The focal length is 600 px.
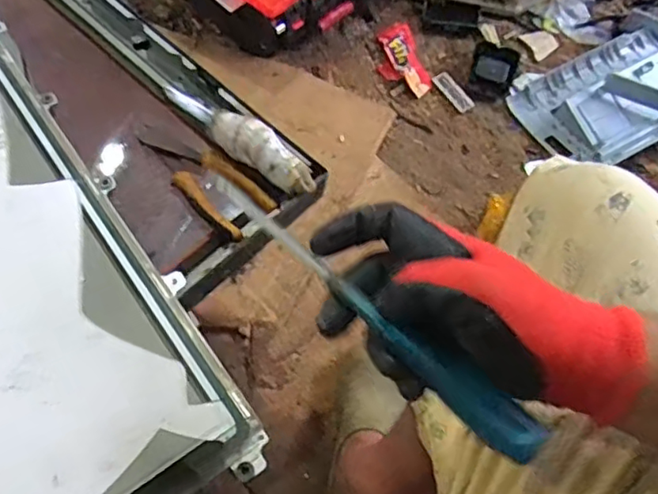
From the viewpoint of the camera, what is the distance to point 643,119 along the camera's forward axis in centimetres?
101.4

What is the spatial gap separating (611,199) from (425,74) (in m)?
0.724

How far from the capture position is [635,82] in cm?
99.6

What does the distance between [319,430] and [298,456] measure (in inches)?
1.86

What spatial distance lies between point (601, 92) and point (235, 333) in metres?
0.722

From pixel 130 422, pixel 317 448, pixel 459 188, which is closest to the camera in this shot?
pixel 130 422

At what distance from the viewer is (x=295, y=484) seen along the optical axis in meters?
0.742

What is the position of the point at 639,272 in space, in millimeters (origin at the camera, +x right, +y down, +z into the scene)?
(206, 17, 406)

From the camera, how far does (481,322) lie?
294 mm

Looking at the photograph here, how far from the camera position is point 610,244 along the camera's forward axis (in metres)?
0.413

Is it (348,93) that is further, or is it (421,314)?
(348,93)

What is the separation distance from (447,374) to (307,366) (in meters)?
0.508

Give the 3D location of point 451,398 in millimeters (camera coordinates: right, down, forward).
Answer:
(66, 82, 329)

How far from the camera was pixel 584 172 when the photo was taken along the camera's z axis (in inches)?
17.20

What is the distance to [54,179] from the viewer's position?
49.3 cm

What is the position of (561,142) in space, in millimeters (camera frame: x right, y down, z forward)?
(396, -177, 1037)

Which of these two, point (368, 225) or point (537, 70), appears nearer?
point (368, 225)

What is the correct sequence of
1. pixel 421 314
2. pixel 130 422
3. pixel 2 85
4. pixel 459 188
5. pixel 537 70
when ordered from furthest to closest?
pixel 537 70 > pixel 459 188 > pixel 2 85 > pixel 130 422 > pixel 421 314

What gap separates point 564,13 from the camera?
3.788 feet

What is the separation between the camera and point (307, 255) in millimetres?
354

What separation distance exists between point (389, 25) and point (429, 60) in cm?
10.2

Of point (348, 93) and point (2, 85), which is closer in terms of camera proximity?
point (2, 85)

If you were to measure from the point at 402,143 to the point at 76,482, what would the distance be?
76.2 cm
